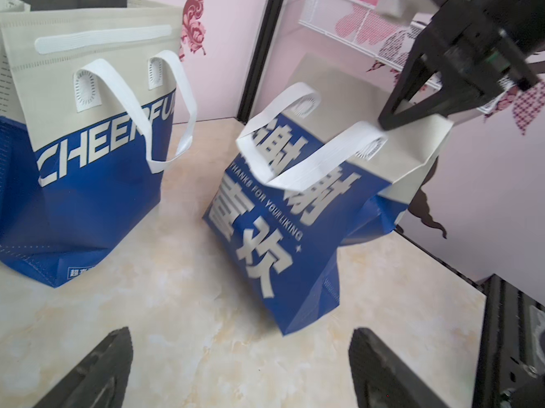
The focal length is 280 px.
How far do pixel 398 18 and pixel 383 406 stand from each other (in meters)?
0.32

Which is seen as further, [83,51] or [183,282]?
[183,282]

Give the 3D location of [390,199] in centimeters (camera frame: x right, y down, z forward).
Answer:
(10.7, -0.5, 27.6)

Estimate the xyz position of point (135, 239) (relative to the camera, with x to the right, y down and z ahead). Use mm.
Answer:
(-193, 46, 368)

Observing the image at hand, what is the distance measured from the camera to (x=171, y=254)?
373mm

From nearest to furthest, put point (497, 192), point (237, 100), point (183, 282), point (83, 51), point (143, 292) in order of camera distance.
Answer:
point (83, 51) → point (143, 292) → point (183, 282) → point (497, 192) → point (237, 100)

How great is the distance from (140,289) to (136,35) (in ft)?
0.86

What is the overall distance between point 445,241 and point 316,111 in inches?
20.56

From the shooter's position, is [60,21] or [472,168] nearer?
[60,21]

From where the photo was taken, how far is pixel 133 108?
241 mm

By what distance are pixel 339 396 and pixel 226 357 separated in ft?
0.43

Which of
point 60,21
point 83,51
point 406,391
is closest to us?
point 406,391

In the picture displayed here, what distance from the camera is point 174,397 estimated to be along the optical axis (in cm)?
25.9

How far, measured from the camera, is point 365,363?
0.09 metres

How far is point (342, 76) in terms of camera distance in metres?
0.33

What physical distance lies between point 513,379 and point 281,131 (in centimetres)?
44.2

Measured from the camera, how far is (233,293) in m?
0.37

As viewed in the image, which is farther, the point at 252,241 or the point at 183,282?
the point at 183,282

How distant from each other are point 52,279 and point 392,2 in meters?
0.44

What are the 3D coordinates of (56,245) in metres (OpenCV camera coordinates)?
(-0.225, 0.041, 0.262)

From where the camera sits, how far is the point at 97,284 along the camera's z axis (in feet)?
0.99

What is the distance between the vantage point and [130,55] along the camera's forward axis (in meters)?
0.24

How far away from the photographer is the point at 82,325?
268 millimetres
